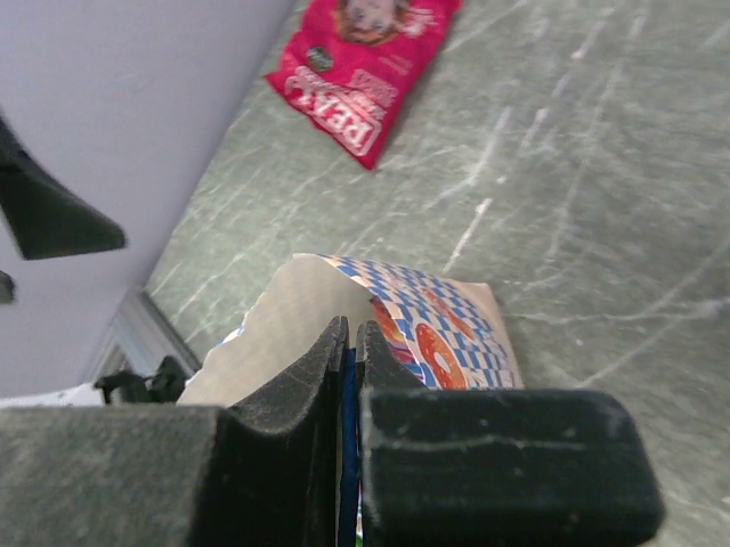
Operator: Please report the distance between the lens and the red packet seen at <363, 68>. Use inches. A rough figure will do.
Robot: ~22 in
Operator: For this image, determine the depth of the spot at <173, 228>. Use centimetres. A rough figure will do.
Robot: ~85 cm
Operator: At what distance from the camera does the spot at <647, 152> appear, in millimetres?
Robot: ~431 mm
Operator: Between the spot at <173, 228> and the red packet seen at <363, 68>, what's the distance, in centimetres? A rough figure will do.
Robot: ~50 cm
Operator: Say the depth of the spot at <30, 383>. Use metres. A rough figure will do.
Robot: ~0.82 m
